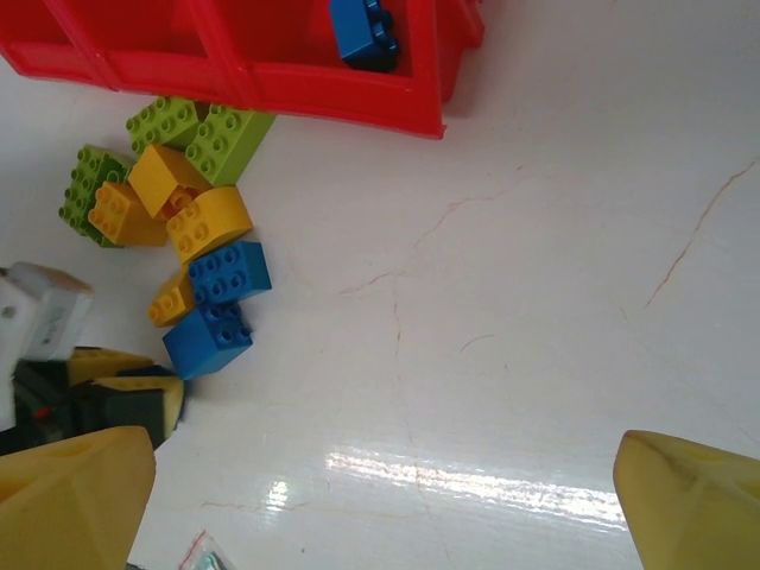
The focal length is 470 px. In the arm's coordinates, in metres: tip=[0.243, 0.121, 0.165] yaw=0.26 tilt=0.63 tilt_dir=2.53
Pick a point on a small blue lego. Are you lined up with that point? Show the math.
Small blue lego: at (368, 46)
Going straight down, the gripper lands at: (515, 352)
Gap right in the image ≈ -0.065 m
Gap up in the image ≈ 0.152 m
Image right, in the arm's axes = (cos(yaw), sin(yaw)) = (cos(0.26), sin(0.26)) = (0.966, 0.257)
Image up, in the arm's axes = (-sin(yaw), cos(yaw)) = (-0.257, 0.966)
Move = gap right × image right + gap up × image up = -0.065 × (0.966, 0.257) + 0.152 × (-0.257, 0.966) = (-0.102, 0.130) m
New position = tip + move = (0.243, 0.121) + (-0.102, 0.130) = (0.141, 0.251) m
Length of the move = √((-0.102)² + 0.130²) = 0.165 m
Lined up (within 0.02 m)? 0.165 ≥ 0.02, so no
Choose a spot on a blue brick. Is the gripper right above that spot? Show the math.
Blue brick: at (230, 273)
Going straight down, the gripper lands at: (515, 352)
Gap right in the image ≈ -0.167 m
Gap up in the image ≈ 0.040 m
Image right, in the arm's axes = (cos(yaw), sin(yaw)) = (cos(0.26), sin(0.26)) = (0.966, 0.257)
Image up, in the arm's axes = (-sin(yaw), cos(yaw)) = (-0.257, 0.966)
Move = gap right × image right + gap up × image up = -0.167 × (0.966, 0.257) + 0.040 × (-0.257, 0.966) = (-0.172, -0.004) m
New position = tip + move = (0.243, 0.121) + (-0.172, -0.004) = (0.071, 0.117) m
Length of the move = √((-0.172)² + (-0.004)²) = 0.172 m
Lined up (within 0.02 m)? 0.172 ≥ 0.02, so no
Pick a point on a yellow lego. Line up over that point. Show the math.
Yellow lego: at (215, 220)
Going straight down, the gripper lands at: (515, 352)
Gap right in the image ≈ -0.182 m
Gap up in the image ≈ 0.074 m
Image right, in the arm's axes = (cos(yaw), sin(yaw)) = (cos(0.26), sin(0.26)) = (0.966, 0.257)
Image up, in the arm's axes = (-sin(yaw), cos(yaw)) = (-0.257, 0.966)
Move = gap right × image right + gap up × image up = -0.182 × (0.966, 0.257) + 0.074 × (-0.257, 0.966) = (-0.195, 0.025) m
New position = tip + move = (0.243, 0.121) + (-0.195, 0.025) = (0.048, 0.146) m
Length of the move = √((-0.195)² + 0.025²) = 0.197 m
Lined up before moving (within 0.02 m)? 0.197 ≥ 0.02, so no
